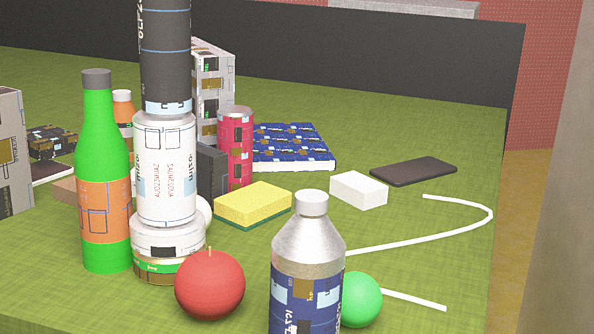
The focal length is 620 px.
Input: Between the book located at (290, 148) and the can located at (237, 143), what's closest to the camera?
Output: the can
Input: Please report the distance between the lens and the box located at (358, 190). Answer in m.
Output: about 0.911 m
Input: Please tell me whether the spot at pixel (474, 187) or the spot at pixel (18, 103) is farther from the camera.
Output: the spot at pixel (474, 187)
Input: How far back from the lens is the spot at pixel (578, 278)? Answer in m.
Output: about 0.875 m
